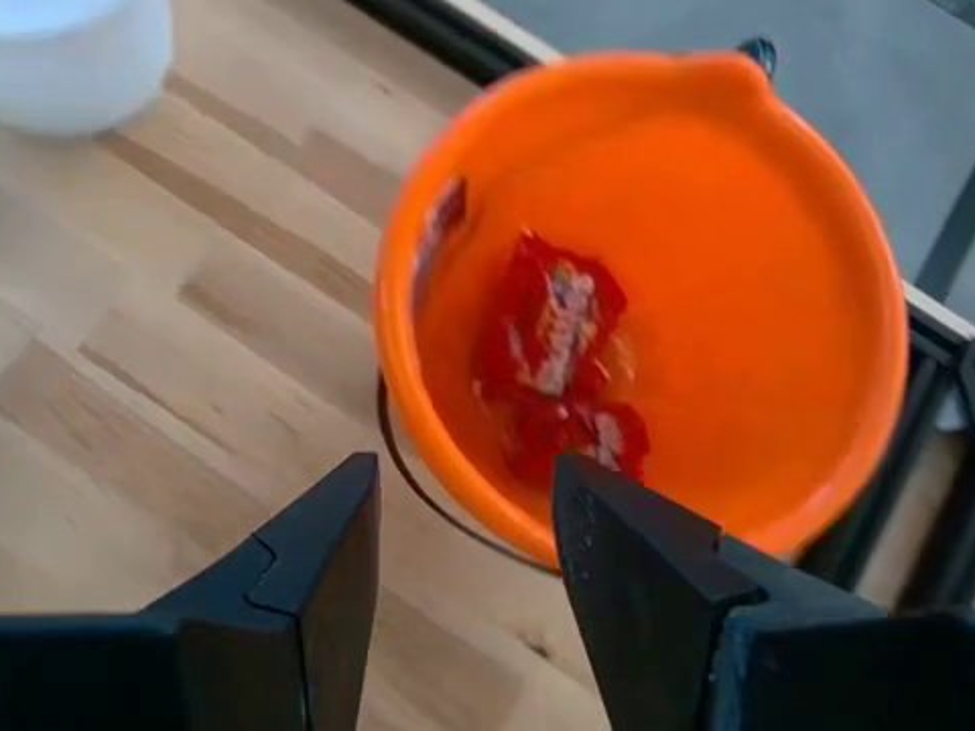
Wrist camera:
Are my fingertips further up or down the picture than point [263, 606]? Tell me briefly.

The fingertips are further up in the picture.

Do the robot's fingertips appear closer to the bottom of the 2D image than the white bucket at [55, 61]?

Yes.

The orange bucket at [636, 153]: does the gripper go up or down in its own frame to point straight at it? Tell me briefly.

Shift up.

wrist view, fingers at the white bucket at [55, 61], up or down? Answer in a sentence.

To aim directly at the white bucket at [55, 61], the end effector must shift, in its own camera frame, up.

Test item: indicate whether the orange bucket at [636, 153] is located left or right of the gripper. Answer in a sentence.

To reach the orange bucket at [636, 153], the hand has to go right.

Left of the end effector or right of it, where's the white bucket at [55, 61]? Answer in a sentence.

Aligning the TCP with the white bucket at [55, 61] requires a shift to the left.

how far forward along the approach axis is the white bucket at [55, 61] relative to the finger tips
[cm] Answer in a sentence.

The along-axis distance from the fingertips to the white bucket at [55, 61] works out to 18.7 centimeters.

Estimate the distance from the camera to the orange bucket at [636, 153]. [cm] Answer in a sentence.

The camera sees the orange bucket at [636, 153] at a depth of 24.3 centimeters.

